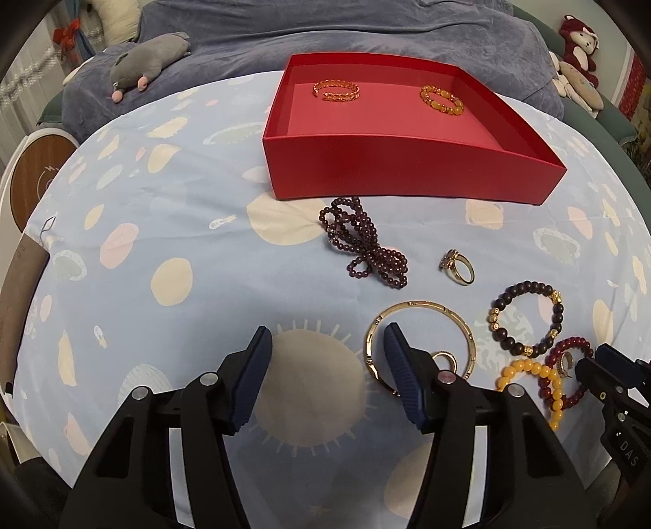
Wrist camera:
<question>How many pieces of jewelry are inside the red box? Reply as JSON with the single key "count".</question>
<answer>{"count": 2}</answer>
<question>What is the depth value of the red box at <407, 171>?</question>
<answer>14.6 cm.</answer>
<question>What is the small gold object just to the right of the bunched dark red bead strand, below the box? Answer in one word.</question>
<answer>Ring</answer>
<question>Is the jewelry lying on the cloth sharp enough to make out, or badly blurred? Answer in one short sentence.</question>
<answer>The jewelry is sharp enough to make out clearly.</answer>
